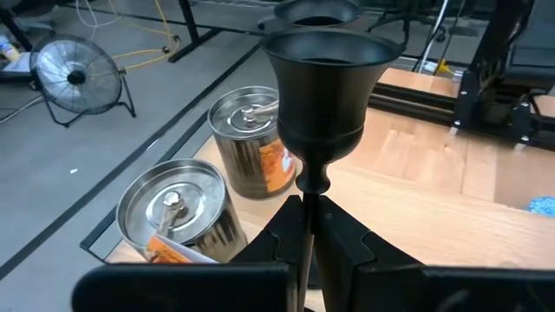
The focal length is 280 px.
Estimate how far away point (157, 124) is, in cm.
214.5
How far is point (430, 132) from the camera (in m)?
0.555
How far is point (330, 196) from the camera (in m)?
0.304
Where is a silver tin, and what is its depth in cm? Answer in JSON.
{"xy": [258, 163], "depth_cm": 25.9}
